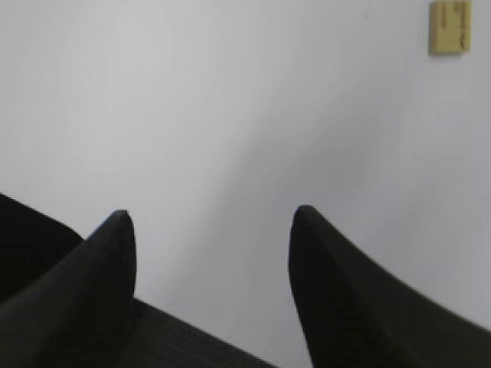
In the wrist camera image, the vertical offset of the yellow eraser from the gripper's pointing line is 4.4 cm up.
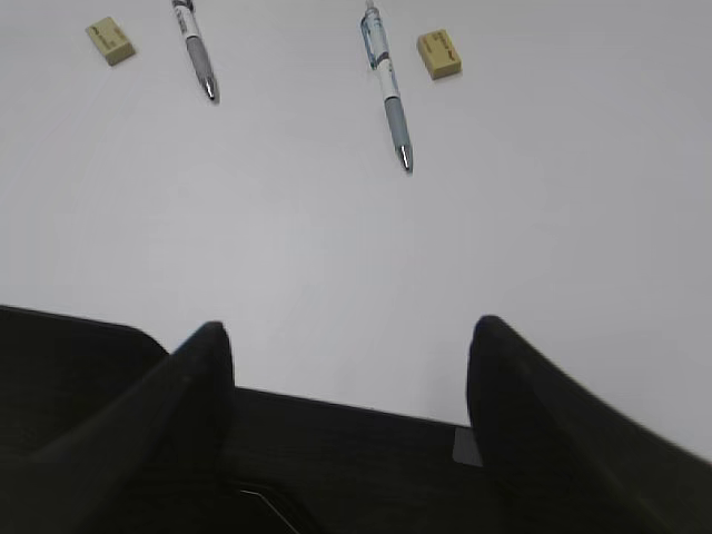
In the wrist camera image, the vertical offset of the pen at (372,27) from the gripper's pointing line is 5.3 cm up.
